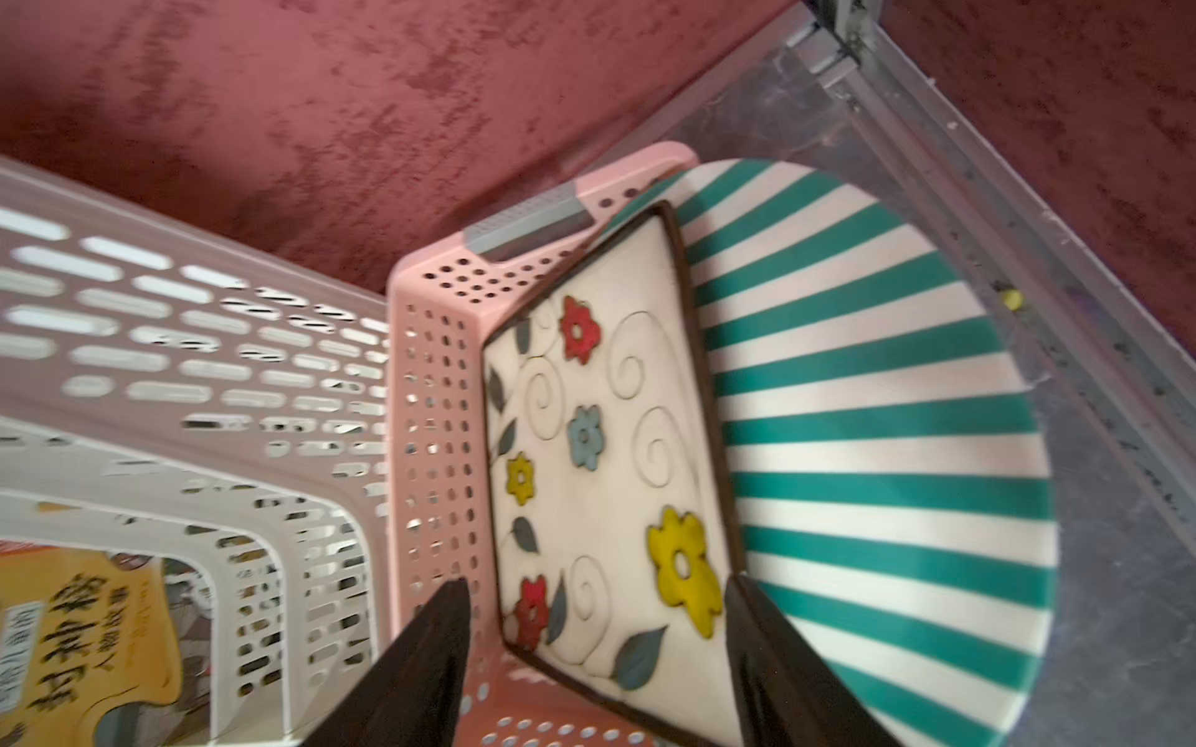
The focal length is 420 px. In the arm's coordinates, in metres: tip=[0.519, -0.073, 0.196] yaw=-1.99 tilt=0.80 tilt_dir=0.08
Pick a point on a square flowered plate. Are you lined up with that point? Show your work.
Square flowered plate: pixel (616, 530)
Spot straight below the gripper: (690, 542)
Offset right in the image ≈ -0.045 m
Offset up in the image ≈ -0.002 m
Image right, in the arm's axes = (cos(yaw), sin(yaw)) = (cos(-1.99), sin(-1.99)) = (-0.407, -0.913)
Image up, in the arm's axes = (-sin(yaw), cos(yaw)) = (0.913, -0.407)
Move = offset right · image right + offset up · image up = -0.045 · (-0.407, -0.913) + (-0.002) · (0.913, -0.407) = (0.016, 0.042) m
Target = tip + move = (0.519, -0.073) + (0.016, 0.042) = (0.535, -0.031) m
Length of the move = √(0.016² + 0.042²) = 0.045 m
Lined up (within 0.02 m)? 0.045 ≥ 0.02, so no
